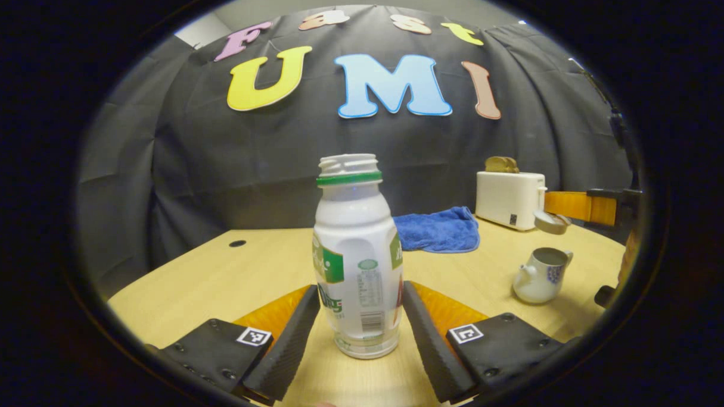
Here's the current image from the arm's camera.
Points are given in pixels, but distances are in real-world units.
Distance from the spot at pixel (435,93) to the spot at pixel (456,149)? 22.1 centimeters
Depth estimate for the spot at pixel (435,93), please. 48.3 centimeters
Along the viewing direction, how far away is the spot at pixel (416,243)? 38.1 centimeters
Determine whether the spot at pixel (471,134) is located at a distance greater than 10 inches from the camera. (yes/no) yes
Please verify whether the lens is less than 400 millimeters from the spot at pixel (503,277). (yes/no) yes
